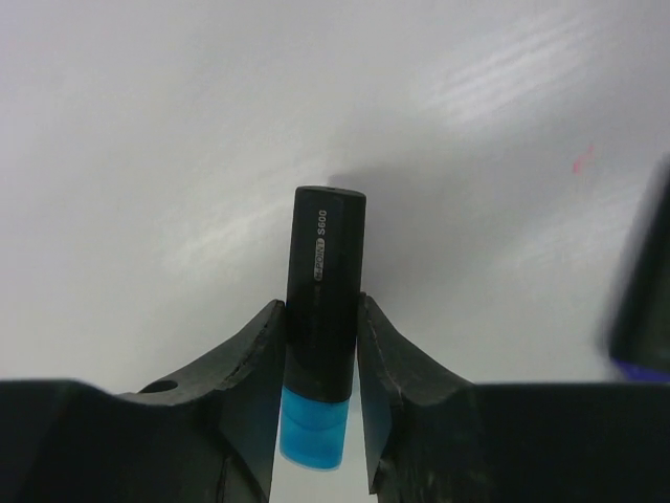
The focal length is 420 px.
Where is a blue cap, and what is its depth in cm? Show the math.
Position in the image: (311, 430)
Opposite edges: (306, 467), (315, 401)
Span in pixels = √((315 - 306)² + (467 - 401)²) = 67 px
Physical span ≈ 2.2 cm
Depth = focal length · physical span / span in pixels = 420 · 2.2 / 67 = 13.8 cm
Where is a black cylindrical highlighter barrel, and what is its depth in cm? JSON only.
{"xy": [327, 257], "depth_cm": 13.1}
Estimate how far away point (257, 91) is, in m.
0.15
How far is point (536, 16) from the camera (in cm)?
13.6
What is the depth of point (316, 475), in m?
0.20
